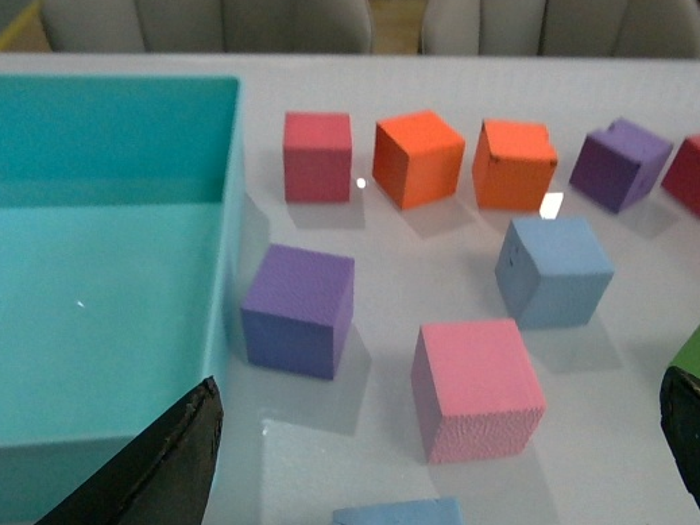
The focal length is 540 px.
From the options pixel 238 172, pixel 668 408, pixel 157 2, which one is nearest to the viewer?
pixel 668 408

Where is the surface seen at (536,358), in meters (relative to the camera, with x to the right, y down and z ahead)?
(0.135, 0.070, 0.385)

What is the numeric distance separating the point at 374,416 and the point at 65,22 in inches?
29.25

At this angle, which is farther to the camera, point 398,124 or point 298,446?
point 398,124

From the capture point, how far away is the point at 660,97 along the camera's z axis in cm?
69.0

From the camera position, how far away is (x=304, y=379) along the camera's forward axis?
0.365m

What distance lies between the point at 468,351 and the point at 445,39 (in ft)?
2.171

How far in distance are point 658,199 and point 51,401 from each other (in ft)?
1.813

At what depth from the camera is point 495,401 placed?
28.4 centimetres

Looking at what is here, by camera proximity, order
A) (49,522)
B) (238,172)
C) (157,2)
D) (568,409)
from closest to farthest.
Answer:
1. (49,522)
2. (568,409)
3. (238,172)
4. (157,2)

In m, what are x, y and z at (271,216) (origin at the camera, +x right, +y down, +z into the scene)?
(-0.069, -0.041, 0.484)

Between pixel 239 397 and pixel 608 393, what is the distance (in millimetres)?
253

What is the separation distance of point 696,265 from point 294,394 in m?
0.370

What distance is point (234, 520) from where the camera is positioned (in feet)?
0.986

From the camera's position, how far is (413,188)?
1.565 ft

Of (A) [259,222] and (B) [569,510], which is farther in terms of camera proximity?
(A) [259,222]

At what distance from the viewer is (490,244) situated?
46.8 centimetres

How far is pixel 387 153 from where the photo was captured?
481 millimetres

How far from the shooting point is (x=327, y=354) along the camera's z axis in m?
0.339

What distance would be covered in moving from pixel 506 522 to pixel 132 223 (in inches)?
14.45

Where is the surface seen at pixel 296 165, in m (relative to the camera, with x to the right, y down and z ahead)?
(-0.046, -0.083, 0.464)

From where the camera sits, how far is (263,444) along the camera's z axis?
1.090 ft

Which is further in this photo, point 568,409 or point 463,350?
point 568,409
